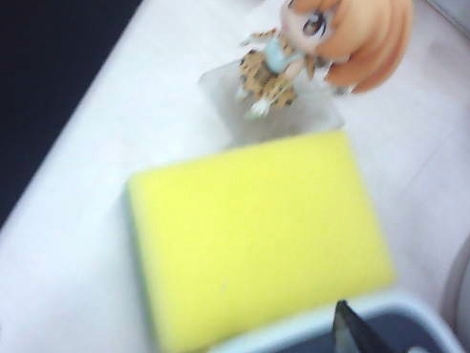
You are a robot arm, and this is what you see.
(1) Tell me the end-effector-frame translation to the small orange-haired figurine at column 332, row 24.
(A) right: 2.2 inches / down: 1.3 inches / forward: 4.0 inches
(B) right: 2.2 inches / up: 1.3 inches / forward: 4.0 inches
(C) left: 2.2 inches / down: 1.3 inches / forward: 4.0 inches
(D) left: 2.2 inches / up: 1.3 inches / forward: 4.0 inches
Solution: (B) right: 2.2 inches / up: 1.3 inches / forward: 4.0 inches
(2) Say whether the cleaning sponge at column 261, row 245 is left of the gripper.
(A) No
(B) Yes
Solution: (A) No
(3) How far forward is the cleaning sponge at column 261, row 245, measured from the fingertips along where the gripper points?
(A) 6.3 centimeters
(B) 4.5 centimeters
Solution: (A) 6.3 centimeters
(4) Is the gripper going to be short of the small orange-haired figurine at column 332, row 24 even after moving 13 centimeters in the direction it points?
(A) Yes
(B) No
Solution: (B) No
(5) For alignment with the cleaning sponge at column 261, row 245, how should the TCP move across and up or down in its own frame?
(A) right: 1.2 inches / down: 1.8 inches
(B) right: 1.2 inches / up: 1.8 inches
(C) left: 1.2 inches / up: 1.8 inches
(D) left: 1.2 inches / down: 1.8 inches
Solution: (A) right: 1.2 inches / down: 1.8 inches
